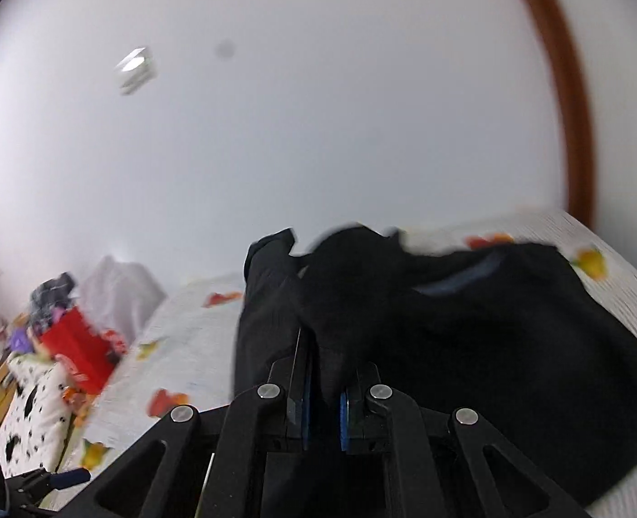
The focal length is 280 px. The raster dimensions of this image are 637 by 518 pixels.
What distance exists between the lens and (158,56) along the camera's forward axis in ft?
1.218

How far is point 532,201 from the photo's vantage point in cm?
43.1

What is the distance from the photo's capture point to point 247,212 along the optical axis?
1.692 ft

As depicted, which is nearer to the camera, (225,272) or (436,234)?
(436,234)

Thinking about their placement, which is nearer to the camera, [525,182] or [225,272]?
[525,182]

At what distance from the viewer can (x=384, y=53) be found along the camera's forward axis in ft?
1.166

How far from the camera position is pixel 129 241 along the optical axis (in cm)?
58.0

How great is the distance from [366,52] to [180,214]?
47.0 centimetres

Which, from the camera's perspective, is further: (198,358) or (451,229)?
(451,229)

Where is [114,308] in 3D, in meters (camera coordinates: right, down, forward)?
(-0.506, 0.119, 0.554)

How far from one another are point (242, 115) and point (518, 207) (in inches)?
21.40

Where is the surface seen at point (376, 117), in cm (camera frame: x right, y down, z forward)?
(9.4, -23.2, 41.1)

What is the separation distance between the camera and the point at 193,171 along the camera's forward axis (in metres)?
0.486

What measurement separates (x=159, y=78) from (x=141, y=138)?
0.429 feet

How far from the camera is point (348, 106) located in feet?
1.341

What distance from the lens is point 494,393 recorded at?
0.488 ft

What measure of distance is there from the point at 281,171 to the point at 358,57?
0.241 meters
